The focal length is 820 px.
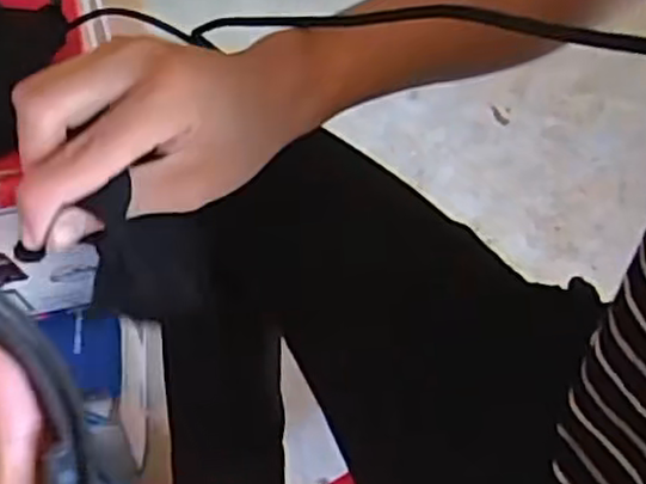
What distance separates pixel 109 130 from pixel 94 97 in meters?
0.01

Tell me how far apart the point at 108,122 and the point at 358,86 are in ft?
0.47

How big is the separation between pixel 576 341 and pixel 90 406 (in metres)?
0.46

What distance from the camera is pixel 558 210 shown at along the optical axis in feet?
4.42

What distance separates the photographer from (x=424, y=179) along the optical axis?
1350 mm

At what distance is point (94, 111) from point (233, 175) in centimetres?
7.3

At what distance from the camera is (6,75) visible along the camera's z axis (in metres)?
0.60

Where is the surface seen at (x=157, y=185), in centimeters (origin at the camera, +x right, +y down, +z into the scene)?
(-6.8, -2.3, 33.0)

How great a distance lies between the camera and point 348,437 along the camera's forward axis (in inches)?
23.42

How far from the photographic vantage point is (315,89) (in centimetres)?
38.4

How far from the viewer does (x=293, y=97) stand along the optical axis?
0.37 m

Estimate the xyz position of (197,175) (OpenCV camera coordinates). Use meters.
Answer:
(-0.053, -0.028, 0.342)

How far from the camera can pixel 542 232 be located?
133.0 cm

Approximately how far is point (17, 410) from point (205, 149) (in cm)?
14.5

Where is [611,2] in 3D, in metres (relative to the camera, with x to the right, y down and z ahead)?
(0.161, -0.134, 0.456)

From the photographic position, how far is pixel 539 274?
1.33 meters

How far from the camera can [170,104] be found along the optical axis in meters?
0.31
